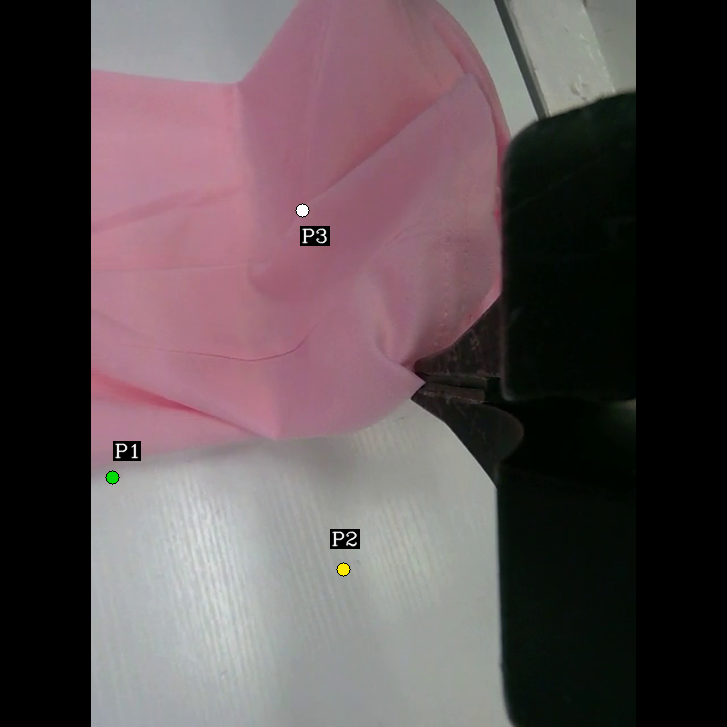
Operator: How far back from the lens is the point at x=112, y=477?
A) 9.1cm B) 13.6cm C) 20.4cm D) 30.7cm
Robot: C
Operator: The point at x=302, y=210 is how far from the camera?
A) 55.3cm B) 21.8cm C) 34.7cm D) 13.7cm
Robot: B
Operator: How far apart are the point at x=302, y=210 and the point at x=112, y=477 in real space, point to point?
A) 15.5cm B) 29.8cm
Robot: A
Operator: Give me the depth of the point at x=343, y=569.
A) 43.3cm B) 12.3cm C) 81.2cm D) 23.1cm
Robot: D
